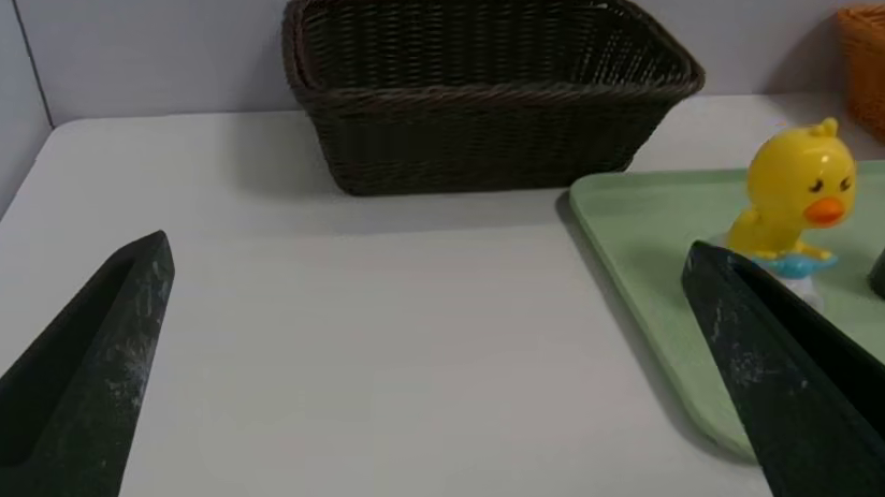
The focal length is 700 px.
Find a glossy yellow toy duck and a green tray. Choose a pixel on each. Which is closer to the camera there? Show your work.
Glossy yellow toy duck: at (800, 176), depth ≈ 36.1 cm
Green tray: at (648, 210), depth ≈ 52.0 cm
Compare the depths: 36.1 < 52.0
Answer: glossy yellow toy duck
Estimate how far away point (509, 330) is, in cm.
42.5
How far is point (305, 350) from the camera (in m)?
0.412
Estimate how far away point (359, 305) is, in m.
0.443
